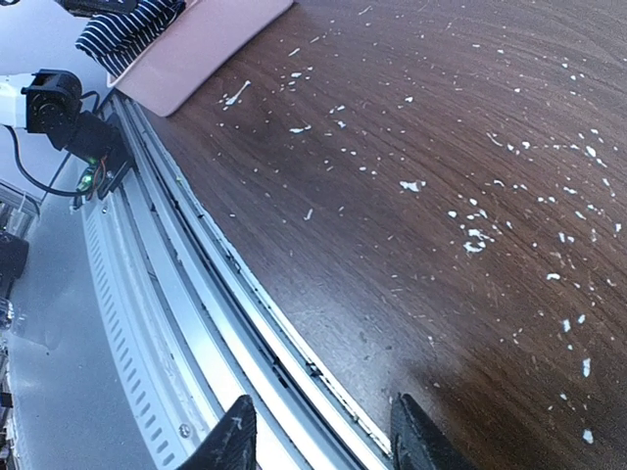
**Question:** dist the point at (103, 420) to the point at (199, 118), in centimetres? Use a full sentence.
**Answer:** Measured point to point, the point at (103, 420) and the point at (199, 118) are 31.2 cm apart.

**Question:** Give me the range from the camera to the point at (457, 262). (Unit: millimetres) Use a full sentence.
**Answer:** From where the picture was taken, the point at (457, 262) is about 155 mm away.

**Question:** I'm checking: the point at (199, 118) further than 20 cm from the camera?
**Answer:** yes

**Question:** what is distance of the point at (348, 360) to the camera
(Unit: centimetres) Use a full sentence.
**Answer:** Measured from the camera, the point at (348, 360) is 16.2 cm away.

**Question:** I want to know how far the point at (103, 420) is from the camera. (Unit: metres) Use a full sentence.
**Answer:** The range from the camera to the point at (103, 420) is 0.226 m.

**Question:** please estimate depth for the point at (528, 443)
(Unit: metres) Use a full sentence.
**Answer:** In this image, the depth of the point at (528, 443) is roughly 0.107 m.

